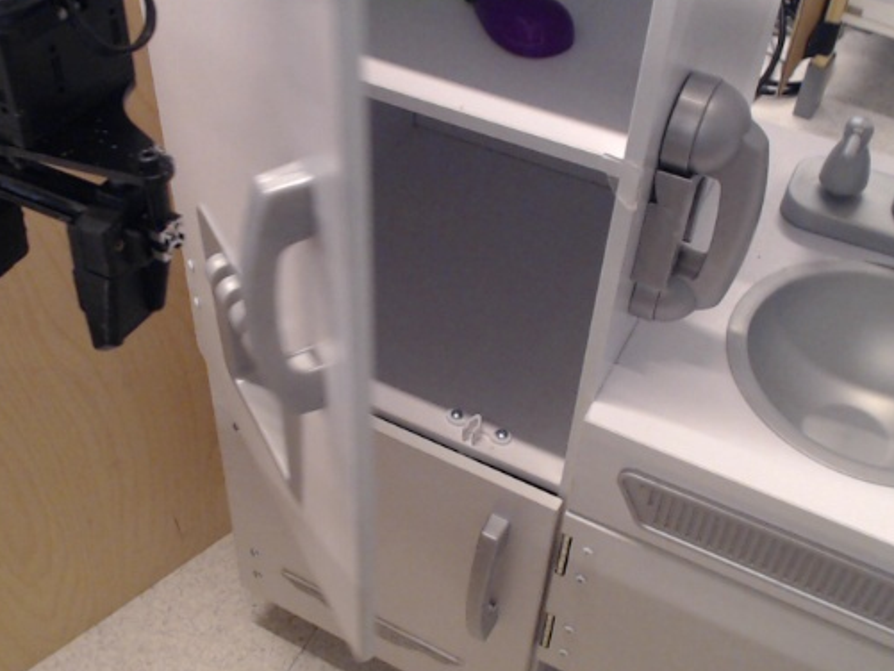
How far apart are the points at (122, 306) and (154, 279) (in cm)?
2.2
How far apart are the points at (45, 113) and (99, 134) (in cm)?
1.5
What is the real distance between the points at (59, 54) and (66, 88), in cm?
1.0
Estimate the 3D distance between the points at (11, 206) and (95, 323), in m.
0.06
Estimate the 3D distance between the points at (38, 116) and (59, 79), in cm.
1.2
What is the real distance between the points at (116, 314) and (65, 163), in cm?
4.8
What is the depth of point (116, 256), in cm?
29.6
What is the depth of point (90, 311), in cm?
31.6
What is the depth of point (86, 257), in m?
0.30
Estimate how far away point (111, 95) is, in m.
0.31
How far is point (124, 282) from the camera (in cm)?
30.4
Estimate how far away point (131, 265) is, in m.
0.30
